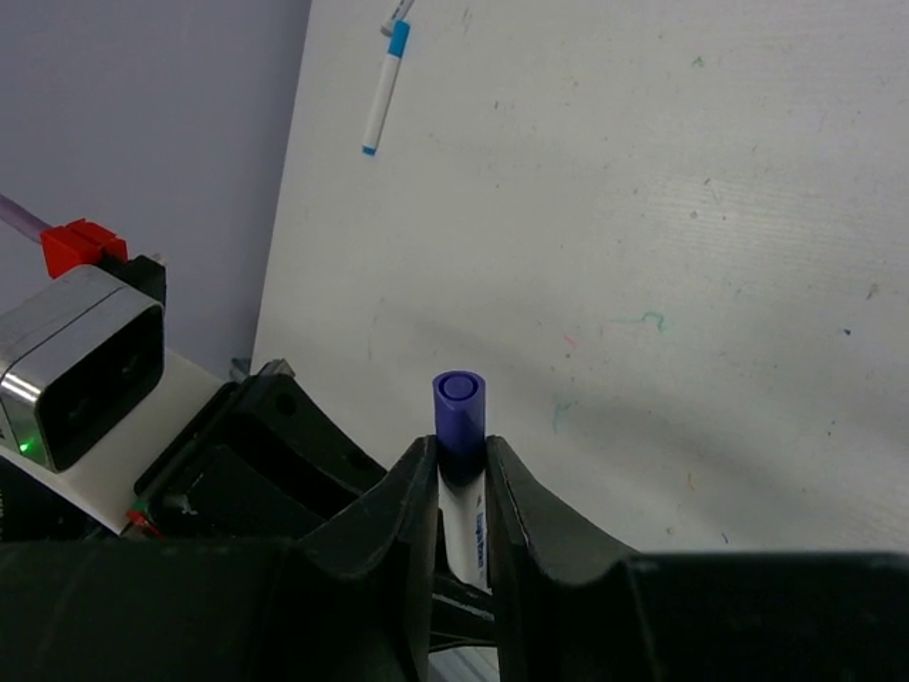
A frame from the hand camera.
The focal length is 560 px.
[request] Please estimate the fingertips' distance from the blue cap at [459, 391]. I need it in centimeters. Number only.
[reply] 2.5
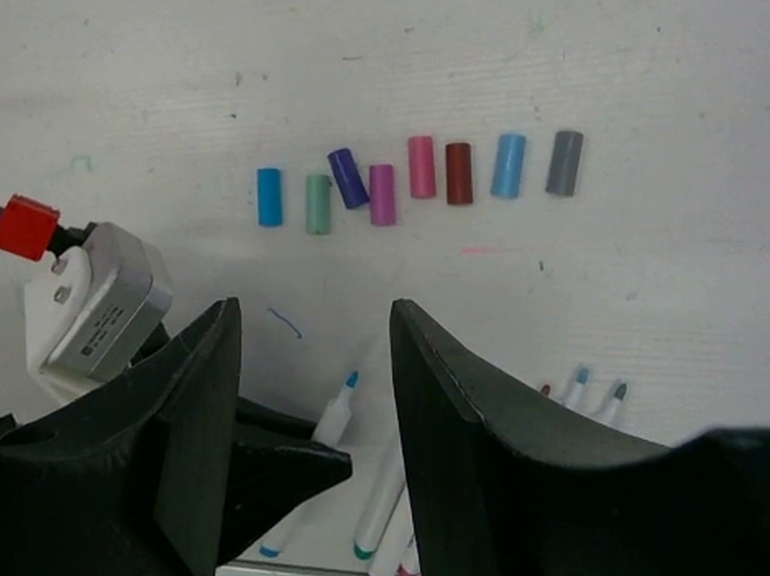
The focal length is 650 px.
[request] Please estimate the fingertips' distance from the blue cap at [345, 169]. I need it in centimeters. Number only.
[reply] 18.5
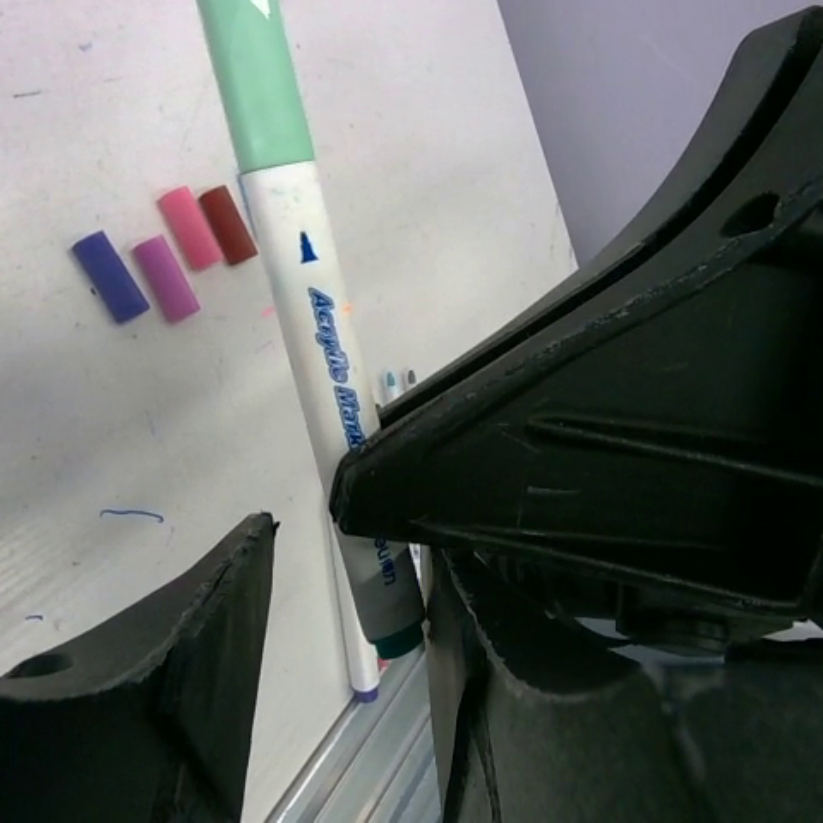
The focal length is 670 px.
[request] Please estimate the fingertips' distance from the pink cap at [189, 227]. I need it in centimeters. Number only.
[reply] 15.9
